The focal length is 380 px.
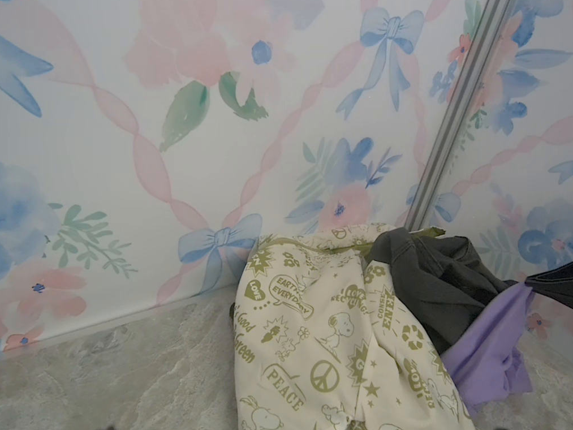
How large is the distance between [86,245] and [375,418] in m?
0.378

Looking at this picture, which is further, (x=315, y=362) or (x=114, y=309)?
(x=114, y=309)

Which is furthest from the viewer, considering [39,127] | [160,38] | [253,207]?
[253,207]

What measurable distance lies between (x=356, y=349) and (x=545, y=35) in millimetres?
630

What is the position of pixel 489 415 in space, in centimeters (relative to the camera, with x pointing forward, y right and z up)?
(49.2, 27.6, -25.4)

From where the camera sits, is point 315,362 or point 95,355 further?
point 95,355

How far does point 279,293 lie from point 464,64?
590mm

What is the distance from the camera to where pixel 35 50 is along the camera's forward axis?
363mm

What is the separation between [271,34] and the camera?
0.494m

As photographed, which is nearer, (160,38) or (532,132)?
(160,38)

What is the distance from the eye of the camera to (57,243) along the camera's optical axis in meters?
0.448

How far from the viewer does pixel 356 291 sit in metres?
0.469

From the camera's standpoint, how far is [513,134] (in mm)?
723

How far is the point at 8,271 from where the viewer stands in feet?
1.405

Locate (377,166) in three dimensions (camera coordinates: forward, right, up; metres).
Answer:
(0.746, 0.180, 0.088)

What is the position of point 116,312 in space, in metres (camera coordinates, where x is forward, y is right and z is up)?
(0.533, -0.234, -0.128)

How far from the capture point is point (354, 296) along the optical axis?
18.29 inches

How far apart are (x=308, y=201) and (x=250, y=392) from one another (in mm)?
346

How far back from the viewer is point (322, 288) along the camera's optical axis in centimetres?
49.3

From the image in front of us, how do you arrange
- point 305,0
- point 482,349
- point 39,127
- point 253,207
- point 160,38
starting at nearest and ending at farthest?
point 39,127 → point 160,38 → point 482,349 → point 305,0 → point 253,207

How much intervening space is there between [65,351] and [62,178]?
192 mm

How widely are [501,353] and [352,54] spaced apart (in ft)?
1.461

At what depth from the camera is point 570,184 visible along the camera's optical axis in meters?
0.657
